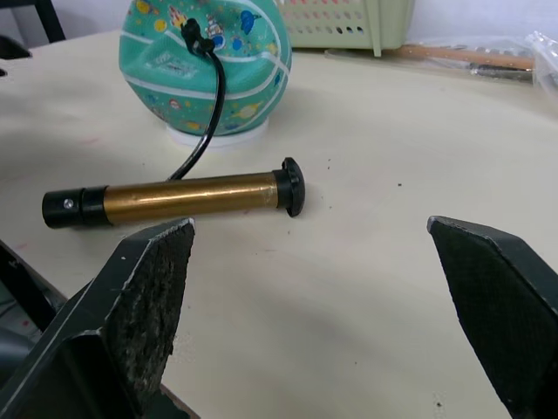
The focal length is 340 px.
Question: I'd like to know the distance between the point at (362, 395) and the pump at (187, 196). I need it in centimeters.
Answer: About 17.4 centimeters

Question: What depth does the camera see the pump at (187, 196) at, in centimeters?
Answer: About 25.8 centimeters

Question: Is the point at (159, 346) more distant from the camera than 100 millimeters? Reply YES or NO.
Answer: NO

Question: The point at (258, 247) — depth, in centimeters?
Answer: About 24.9 centimeters

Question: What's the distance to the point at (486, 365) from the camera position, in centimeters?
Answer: About 7.7 centimeters

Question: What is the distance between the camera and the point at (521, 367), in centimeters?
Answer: About 6.5 centimeters

